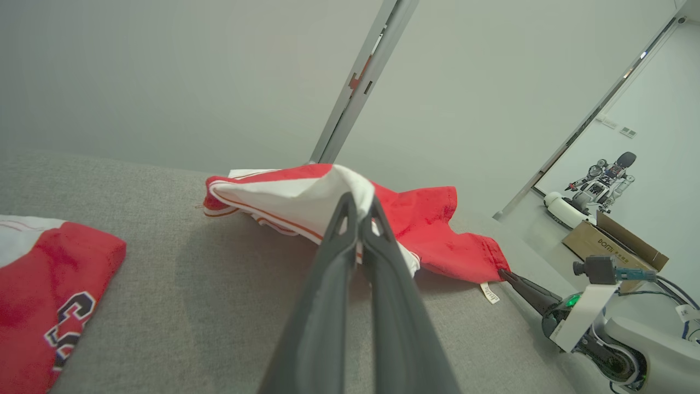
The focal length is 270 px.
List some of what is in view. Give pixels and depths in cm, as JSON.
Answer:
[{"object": "lettered cloth", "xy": [55, 284], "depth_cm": 14.4}, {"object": "box", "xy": [606, 243], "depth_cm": 204.2}]

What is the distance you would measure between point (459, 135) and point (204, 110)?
76.1 cm

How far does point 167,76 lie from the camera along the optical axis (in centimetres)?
50.1

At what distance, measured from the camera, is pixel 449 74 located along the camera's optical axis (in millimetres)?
737

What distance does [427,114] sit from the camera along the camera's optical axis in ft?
2.621

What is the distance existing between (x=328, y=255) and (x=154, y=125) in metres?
0.635

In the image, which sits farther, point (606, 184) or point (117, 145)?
point (606, 184)

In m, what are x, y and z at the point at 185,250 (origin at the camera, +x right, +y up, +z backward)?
(-0.132, -0.050, -0.214)

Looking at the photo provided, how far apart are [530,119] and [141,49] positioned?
46.09 inches

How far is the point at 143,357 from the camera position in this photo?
0.482ft

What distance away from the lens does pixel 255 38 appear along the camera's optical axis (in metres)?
0.520

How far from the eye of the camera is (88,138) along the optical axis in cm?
51.0

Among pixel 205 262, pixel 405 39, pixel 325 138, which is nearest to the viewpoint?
pixel 205 262

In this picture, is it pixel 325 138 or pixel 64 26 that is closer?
pixel 64 26

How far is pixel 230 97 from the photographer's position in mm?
572

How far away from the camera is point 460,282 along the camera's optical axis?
0.358 meters

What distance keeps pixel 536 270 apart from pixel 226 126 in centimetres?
73.4

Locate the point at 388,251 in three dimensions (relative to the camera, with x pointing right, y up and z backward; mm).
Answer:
(11, -18, -77)
